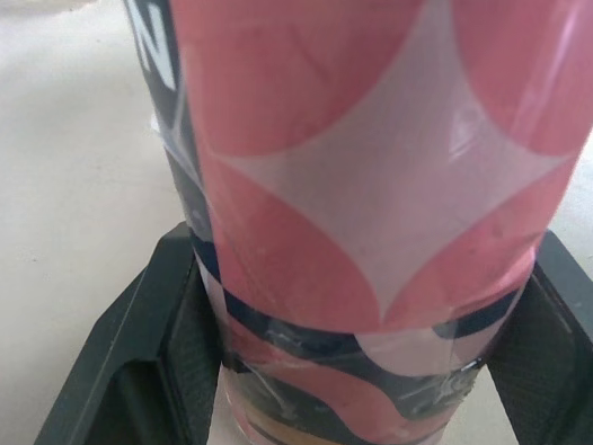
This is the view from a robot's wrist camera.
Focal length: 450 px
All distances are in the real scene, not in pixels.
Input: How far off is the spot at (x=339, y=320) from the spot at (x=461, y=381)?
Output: 1.1 inches
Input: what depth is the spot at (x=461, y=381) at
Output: 2.7 inches
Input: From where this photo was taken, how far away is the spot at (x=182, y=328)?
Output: 2.5 inches
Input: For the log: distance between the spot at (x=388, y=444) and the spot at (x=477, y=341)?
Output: 0.9 inches
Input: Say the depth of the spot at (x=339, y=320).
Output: 2.2 inches
